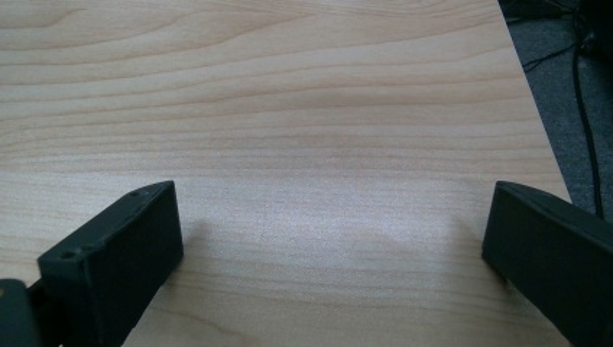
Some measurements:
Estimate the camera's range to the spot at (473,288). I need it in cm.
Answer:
9.5 cm
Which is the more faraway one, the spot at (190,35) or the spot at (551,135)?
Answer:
the spot at (551,135)
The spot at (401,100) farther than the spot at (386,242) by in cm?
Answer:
2.4 cm
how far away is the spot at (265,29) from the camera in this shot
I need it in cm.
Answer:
14.1 cm
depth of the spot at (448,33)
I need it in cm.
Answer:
14.1 cm
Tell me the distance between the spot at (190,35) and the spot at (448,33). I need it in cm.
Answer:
11.7 cm
